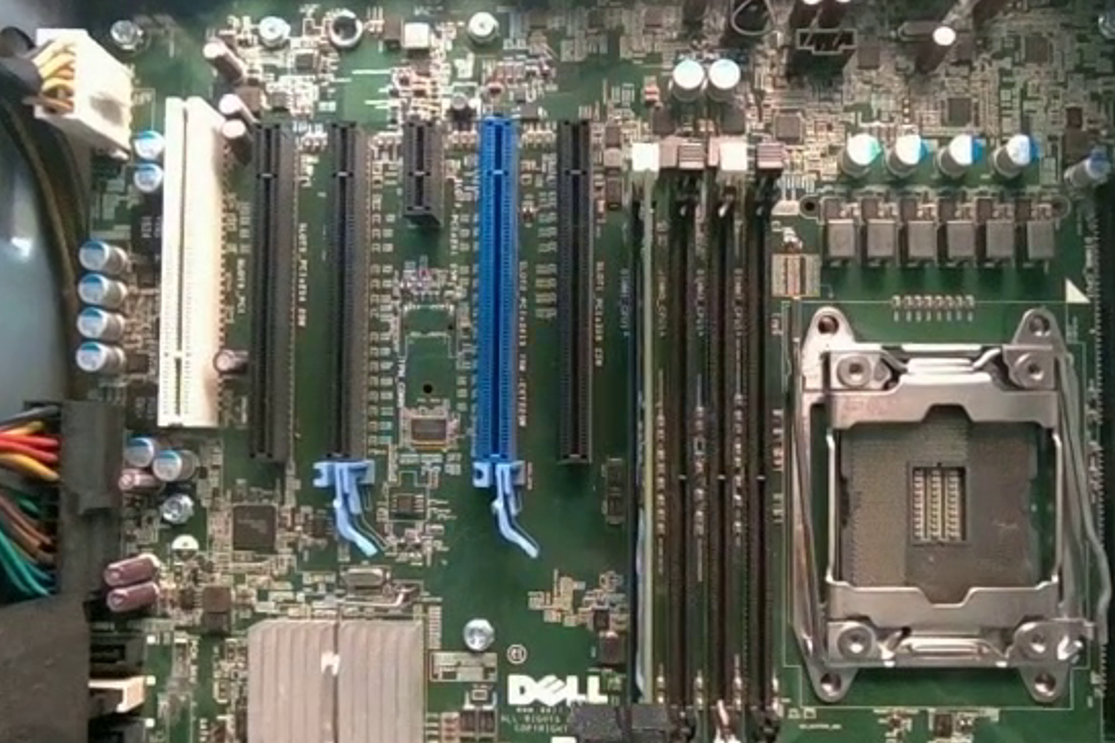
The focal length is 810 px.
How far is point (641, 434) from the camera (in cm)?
21.4
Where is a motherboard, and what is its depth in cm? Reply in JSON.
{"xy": [442, 492], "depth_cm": 21.8}
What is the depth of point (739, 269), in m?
0.216
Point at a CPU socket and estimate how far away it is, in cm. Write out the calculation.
Position in the image: (942, 516)
Edges: (948, 346), (948, 668)
Span in pixels = 668 - 346 = 322 px
Real span ≈ 8.4 cm
Depth = focal length × real span / span in pixels = 810 × 8.4 / 322 = 21.1 cm
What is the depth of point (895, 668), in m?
0.212
